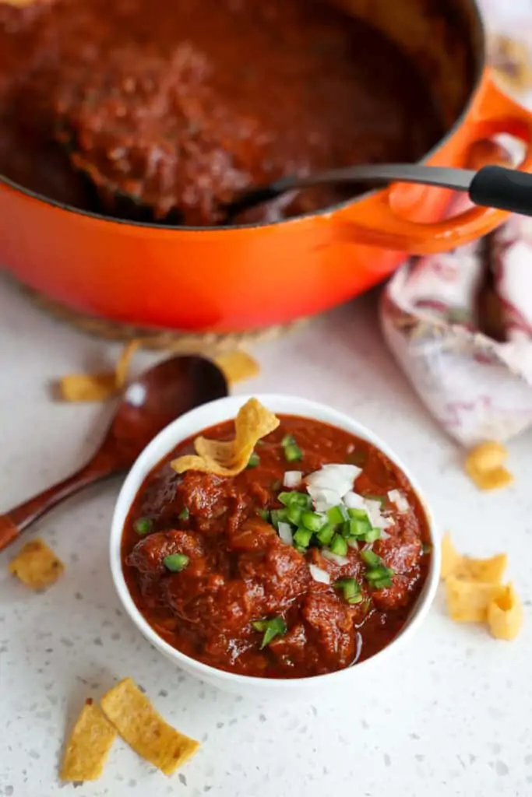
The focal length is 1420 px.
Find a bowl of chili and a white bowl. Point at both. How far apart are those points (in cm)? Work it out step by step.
Bowl of chili: at (275, 553), depth: about 48.0 cm
White bowl: at (232, 679), depth: about 47.0 cm
Offset in the image plane: about 4.3 cm
Depth offset = 48.0 - 47.0 = 1.0 cm
Distance = sqrt(offset in the image plane^2 + depth offset^2) = sqrt(4.3^2 + 1.0^2) = 4.4 cm
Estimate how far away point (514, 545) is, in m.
0.571
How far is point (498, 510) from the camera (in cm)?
58.2
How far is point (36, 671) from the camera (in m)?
0.522
